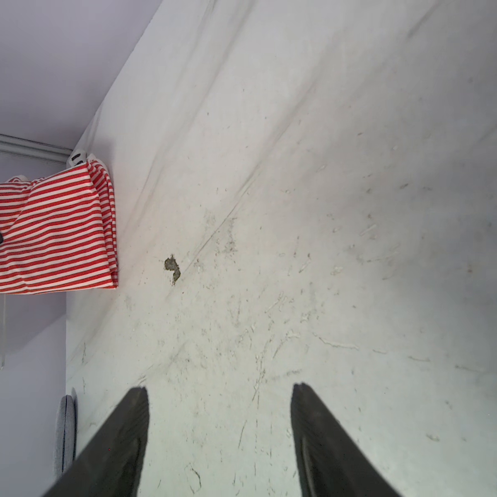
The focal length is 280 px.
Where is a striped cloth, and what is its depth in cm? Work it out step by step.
Position in the image: (54, 216)
Edges: (29, 181), (38, 293)
Span in the image = √((38 - 29)² + (293 - 181)²) = 112 px
Physical span ≈ 16.0 cm
Distance = focal length · physical span / span in the image = 280 · 16.0 / 112 = 40.0 cm
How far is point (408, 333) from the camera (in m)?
0.12
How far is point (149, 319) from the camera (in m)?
0.31
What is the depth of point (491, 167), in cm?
9.9
